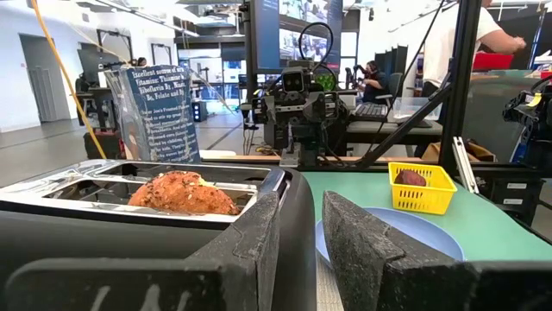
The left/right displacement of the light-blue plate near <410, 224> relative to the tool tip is 21 cm to the right.
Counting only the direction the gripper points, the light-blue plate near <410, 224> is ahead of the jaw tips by 30 cm.
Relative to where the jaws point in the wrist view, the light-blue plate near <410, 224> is 20 cm down.
